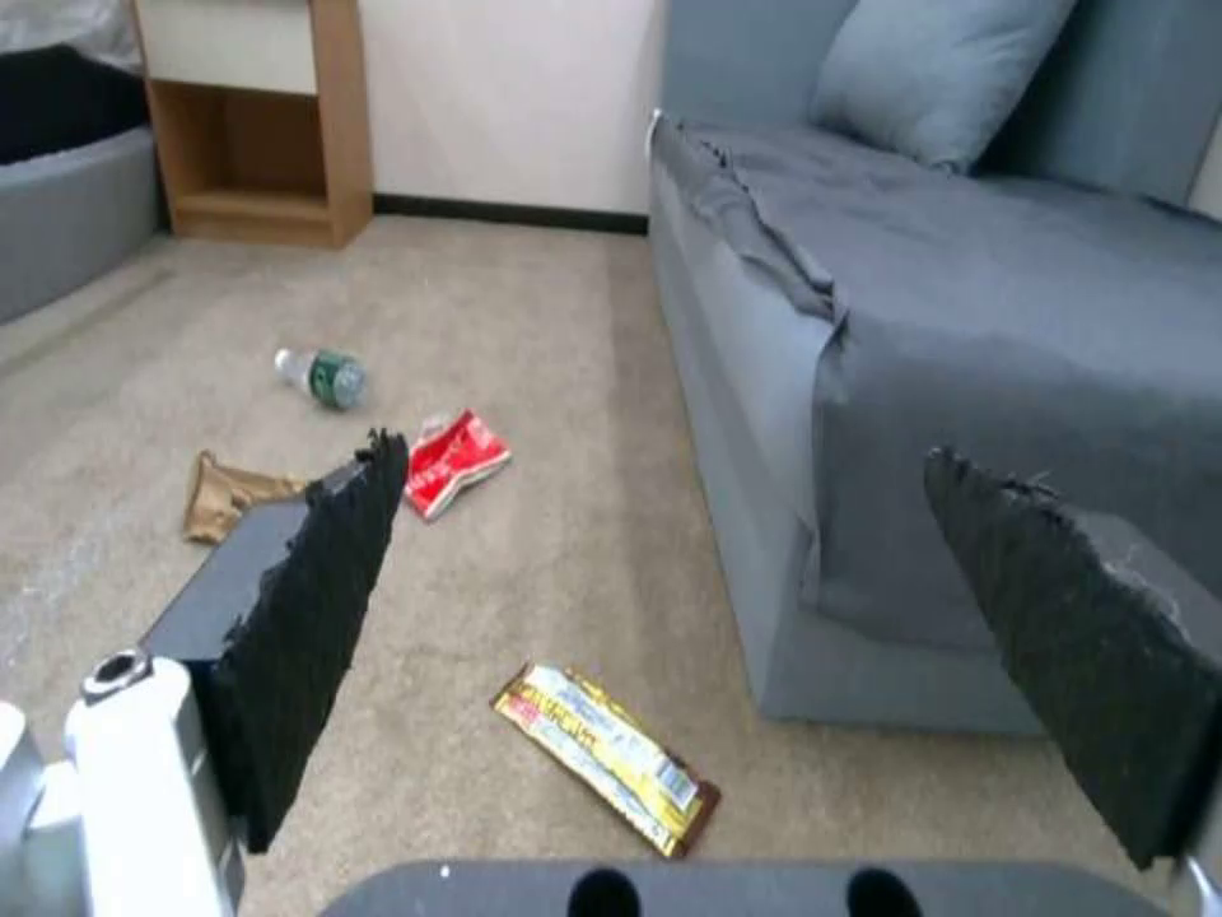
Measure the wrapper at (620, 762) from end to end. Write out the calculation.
True span ~ 20.0 cm
Edge pixels: (519, 674), (695, 827)
Span in the image = sqrt((695 - 519)**2 + (827 - 674)**2) = 233 px
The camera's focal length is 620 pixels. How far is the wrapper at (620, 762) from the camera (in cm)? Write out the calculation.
Depth = focal length * true span / span in the image = 620 * 20.0 / 233 = 53.2 cm
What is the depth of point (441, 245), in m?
1.650
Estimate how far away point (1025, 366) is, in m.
0.428
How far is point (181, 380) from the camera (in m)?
0.996
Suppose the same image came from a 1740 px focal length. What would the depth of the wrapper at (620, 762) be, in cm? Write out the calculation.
Depth = focal length * true span / span in the image = 1740 * 20.0 / 233 = 149.4 cm
